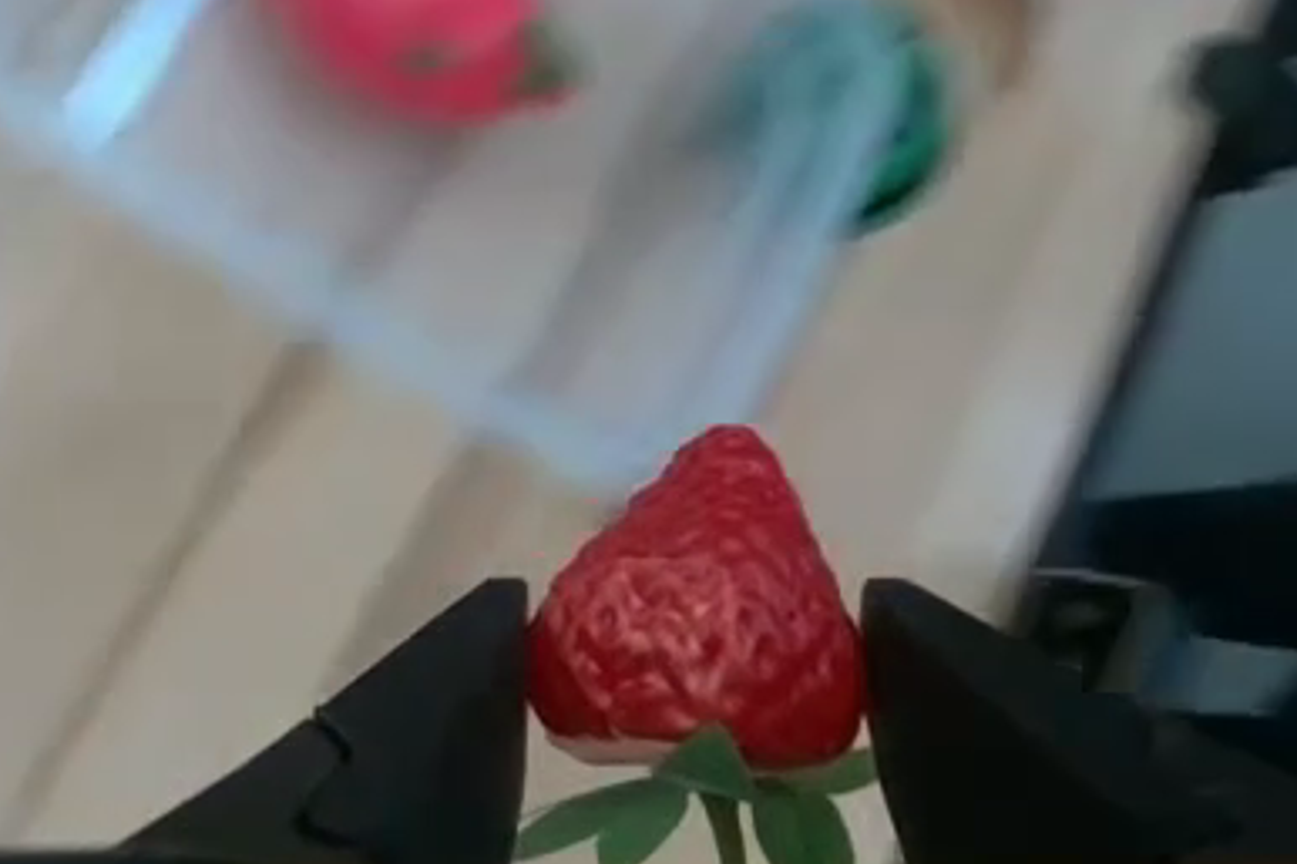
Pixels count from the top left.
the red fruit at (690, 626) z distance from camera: 94 millimeters
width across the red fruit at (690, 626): 27 millimeters
